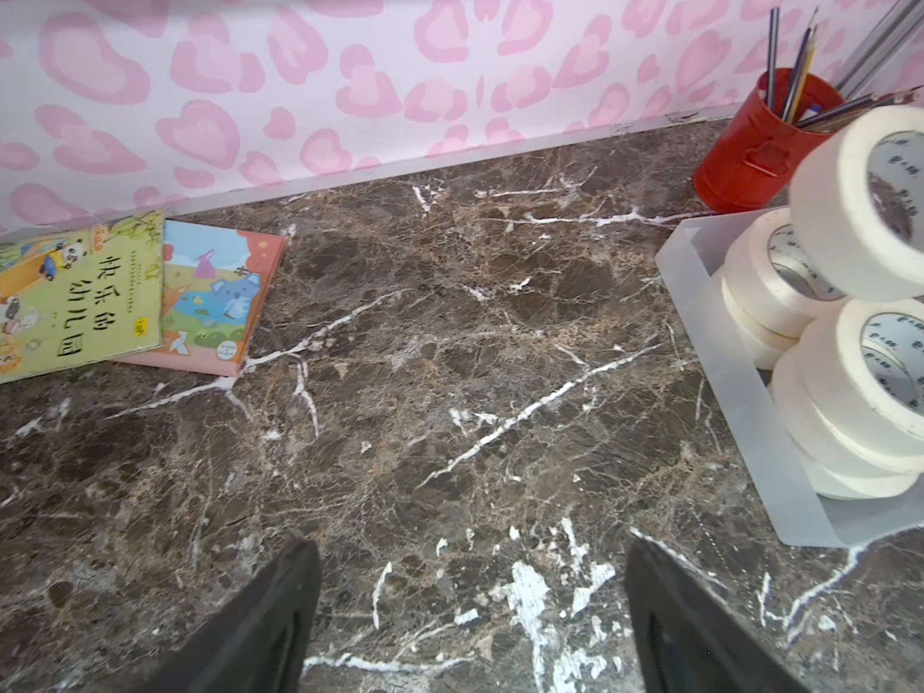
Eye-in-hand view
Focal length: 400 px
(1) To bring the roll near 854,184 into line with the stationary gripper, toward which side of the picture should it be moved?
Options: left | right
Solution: left
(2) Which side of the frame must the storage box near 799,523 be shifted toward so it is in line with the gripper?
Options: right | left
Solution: left
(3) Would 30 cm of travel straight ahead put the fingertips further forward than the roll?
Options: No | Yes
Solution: Yes
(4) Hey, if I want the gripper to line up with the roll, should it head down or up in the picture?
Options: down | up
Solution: up
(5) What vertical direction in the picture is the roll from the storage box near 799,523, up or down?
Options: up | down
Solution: up
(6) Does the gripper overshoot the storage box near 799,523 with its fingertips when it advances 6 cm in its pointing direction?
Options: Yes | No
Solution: No
